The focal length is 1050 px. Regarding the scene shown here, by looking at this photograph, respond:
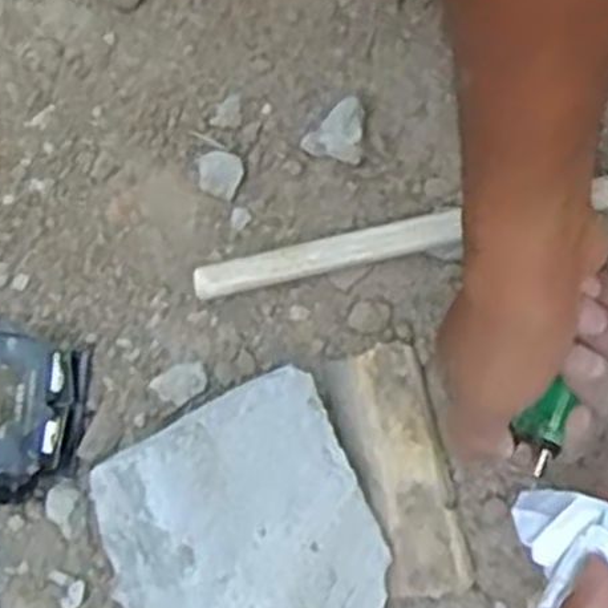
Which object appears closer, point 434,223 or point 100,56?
point 434,223

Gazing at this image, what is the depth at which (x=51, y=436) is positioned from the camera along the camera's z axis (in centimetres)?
50.1

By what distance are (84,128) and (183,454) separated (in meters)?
0.198

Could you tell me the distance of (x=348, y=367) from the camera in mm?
516

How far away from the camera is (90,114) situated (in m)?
0.547

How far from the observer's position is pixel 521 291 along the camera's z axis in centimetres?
41.9

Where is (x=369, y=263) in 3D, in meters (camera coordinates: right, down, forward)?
(0.033, -0.020, 0.520)

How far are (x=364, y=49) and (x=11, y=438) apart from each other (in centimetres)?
26.3

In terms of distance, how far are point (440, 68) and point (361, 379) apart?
0.168m

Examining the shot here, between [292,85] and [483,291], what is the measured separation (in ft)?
0.597

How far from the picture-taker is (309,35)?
21.60 inches

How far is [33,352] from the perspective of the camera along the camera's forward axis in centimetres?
50.3

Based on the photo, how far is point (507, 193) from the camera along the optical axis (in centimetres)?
39.5

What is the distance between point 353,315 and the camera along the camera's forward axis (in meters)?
0.514

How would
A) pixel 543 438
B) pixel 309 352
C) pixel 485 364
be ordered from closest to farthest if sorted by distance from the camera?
pixel 485 364 → pixel 543 438 → pixel 309 352

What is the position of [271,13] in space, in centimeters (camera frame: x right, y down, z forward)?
(-1.8, -15.6, 55.2)

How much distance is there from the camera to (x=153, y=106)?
54.4 cm

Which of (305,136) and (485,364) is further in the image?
(305,136)

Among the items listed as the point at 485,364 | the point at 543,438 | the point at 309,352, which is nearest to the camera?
the point at 485,364

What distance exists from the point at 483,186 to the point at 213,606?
0.198 m

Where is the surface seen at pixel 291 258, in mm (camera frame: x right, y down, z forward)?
(-6, -23, 511)

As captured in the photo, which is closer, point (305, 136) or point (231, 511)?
point (231, 511)

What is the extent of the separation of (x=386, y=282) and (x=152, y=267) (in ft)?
0.391
